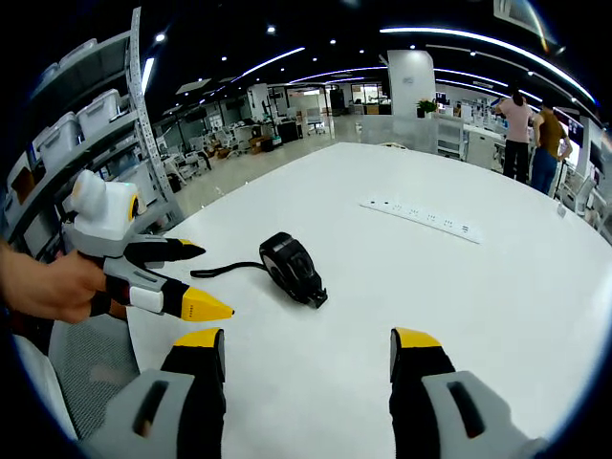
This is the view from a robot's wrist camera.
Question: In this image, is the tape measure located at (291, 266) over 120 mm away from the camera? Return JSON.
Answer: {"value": true}

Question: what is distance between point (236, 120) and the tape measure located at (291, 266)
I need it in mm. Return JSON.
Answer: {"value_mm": 6499}

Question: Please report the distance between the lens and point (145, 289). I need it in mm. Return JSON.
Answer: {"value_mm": 126}

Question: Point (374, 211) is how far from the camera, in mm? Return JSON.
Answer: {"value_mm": 442}

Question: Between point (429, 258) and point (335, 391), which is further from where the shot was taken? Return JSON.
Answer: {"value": "point (429, 258)"}

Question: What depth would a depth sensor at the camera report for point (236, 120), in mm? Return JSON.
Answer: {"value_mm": 5176}

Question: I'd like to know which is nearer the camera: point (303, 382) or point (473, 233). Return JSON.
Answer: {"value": "point (303, 382)"}

